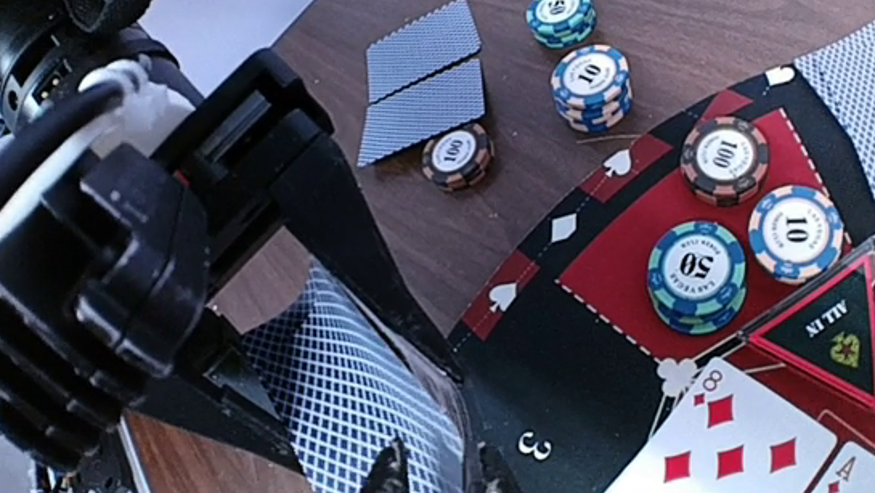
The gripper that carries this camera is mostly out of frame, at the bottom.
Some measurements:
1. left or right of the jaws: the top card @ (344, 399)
Left.
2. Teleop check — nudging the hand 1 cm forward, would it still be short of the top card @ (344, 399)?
Yep.
